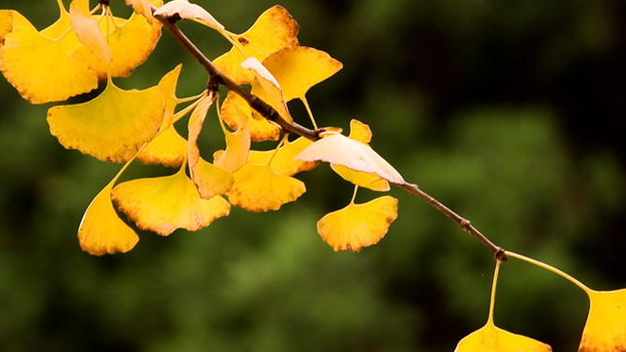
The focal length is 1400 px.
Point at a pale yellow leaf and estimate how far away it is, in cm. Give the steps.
Pixel: (351, 157)
Endpoints: (311, 144), (403, 178)
Size in pixels = sqrt((403 - 311)^2 + (178 - 144)^2) = 98 px
True size ≈ 4.6 cm
Depth = focal length * true size / size in pixels = 1400 * 4.6 / 98 = 65.7 cm
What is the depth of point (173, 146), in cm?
78.3
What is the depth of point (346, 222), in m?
0.759
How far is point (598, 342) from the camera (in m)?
0.740
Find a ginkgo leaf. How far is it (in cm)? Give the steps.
Pixel: (109, 122)
Endpoints: (51, 132), (163, 111)
Size in pixels = sqrt((163 - 51)^2 + (132 - 111)^2) = 114 px
True size ≈ 5.6 cm
Depth = focal length * true size / size in pixels = 1400 * 5.6 / 114 = 68.8 cm
